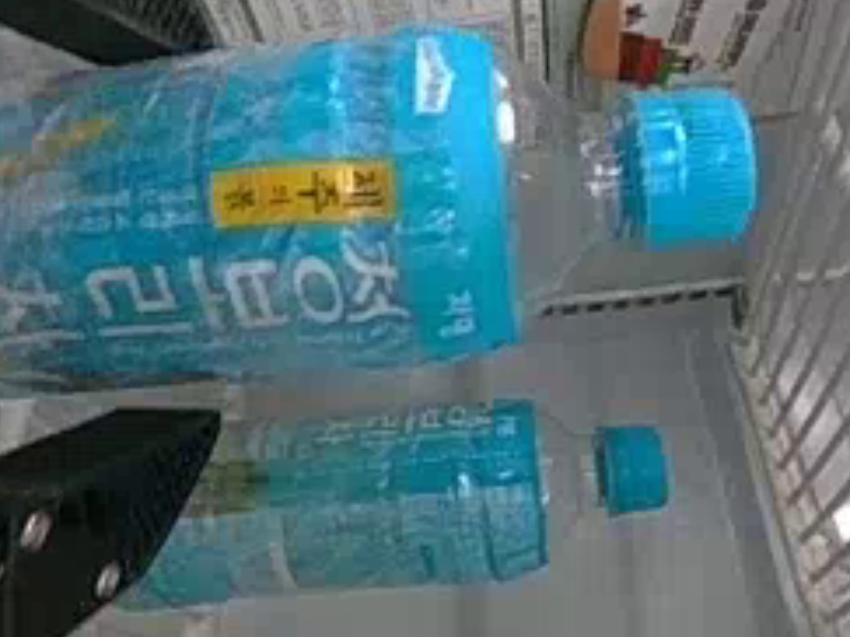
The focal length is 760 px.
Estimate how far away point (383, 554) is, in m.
0.252
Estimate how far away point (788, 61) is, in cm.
28.5
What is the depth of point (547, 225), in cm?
13.4
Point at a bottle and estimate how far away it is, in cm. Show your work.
Position in the image: (431, 491)
Edges: (385, 411), (399, 586)
Size in the image = √((399 − 385)² + (586 − 411)²) = 176 px
Physical size ≈ 5.8 cm
Distance from the camera = focal length × physical size / size in the image = 760 × 5.8 / 176 = 25.0 cm
